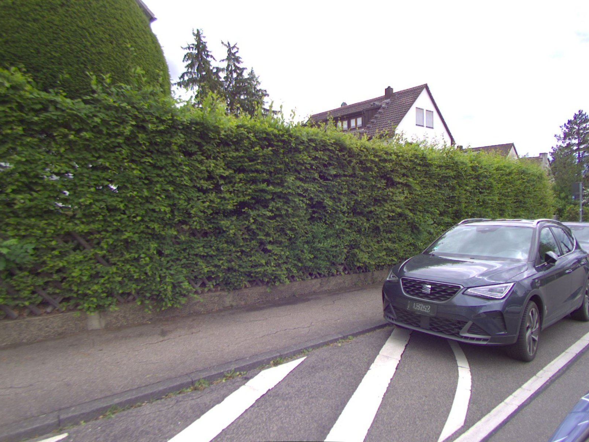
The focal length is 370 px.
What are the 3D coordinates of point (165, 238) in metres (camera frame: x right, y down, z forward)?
(-1.74, 0.22, 4.95)

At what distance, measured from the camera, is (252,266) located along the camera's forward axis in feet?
19.7

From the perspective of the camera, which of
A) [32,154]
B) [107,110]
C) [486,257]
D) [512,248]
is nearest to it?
[32,154]

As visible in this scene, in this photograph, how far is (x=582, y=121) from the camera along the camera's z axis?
217ft

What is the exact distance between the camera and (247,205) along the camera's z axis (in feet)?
19.2

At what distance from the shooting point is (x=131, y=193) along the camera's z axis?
14.9 ft

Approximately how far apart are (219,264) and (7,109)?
10.0 feet

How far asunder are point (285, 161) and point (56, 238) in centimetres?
331

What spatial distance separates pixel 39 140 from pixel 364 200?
17.4ft

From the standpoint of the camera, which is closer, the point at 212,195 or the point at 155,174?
the point at 155,174

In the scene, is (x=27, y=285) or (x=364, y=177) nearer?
(x=27, y=285)

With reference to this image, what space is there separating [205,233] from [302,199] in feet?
8.13

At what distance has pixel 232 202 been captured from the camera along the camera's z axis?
550 centimetres

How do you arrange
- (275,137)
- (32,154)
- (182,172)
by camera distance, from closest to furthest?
(32,154) < (182,172) < (275,137)

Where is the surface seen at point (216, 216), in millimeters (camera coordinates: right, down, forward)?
(-1135, -69, 5337)

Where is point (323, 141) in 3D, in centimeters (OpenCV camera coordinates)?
(51, -134, 636)

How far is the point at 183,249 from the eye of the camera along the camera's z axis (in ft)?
17.1

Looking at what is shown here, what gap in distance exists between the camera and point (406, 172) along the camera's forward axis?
8.18 metres

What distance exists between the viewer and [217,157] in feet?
18.4

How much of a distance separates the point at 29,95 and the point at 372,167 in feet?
18.1

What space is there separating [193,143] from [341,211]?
10.7 ft

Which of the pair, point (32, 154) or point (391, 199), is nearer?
point (32, 154)

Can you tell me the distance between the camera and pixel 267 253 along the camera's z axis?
6.07 metres
